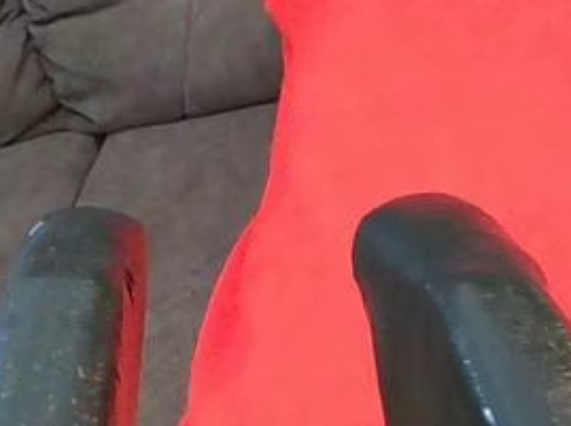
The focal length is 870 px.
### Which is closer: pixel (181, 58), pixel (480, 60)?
pixel (480, 60)

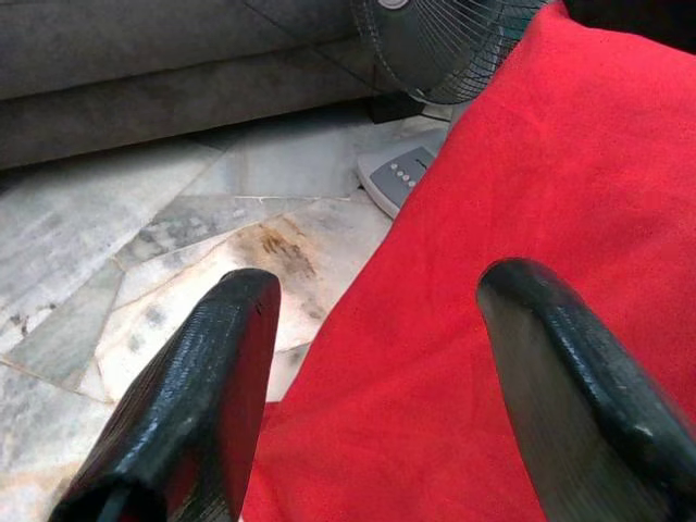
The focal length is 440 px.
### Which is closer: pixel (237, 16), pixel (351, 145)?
pixel (237, 16)

